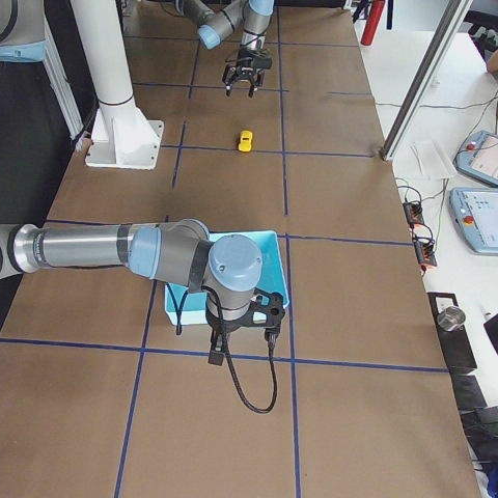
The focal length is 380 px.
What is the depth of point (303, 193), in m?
1.345
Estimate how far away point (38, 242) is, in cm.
71.1
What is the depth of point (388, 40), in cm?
215.2
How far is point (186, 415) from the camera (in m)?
0.931
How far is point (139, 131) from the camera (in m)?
1.419
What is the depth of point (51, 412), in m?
0.936
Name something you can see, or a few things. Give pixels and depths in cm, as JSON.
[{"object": "yellow beetle toy car", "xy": [246, 136], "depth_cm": 146.4}, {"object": "red fire extinguisher", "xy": [374, 18], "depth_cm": 201.1}, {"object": "blue tape strip lengthwise", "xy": [281, 88], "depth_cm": 170.8}, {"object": "silver metal cylinder weight", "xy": [450, 319], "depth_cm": 108.6}, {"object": "white pedestal column base", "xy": [121, 134], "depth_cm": 137.1}, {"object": "white paper sheet", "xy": [433, 164], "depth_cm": 156.3}]
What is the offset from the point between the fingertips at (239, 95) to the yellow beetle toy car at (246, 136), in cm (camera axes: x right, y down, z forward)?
3.2, 12.8, 7.0
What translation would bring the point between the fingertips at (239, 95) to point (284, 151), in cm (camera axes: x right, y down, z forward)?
17.8, 18.8, 6.8
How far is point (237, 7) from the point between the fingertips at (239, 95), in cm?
27.4
